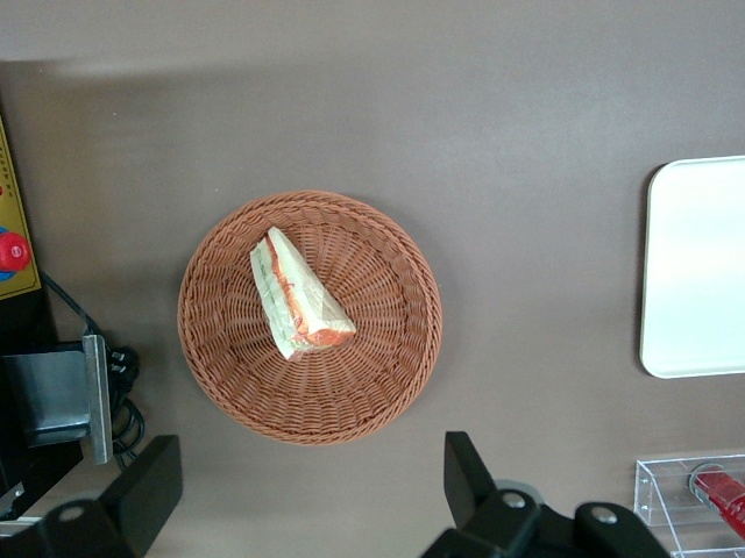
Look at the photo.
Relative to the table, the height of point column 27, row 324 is 1.6 inches.
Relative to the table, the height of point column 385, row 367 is 0.6 inches.
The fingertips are 15.1 inches off the table.
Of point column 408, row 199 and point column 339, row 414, point column 408, row 199 is lower.
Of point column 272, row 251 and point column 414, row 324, point column 272, row 251 is higher.
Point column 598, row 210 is 0.0 inches above the table.
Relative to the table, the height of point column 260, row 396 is 0.9 inches.
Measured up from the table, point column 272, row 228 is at 1.3 inches.
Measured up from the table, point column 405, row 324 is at 0.7 inches.
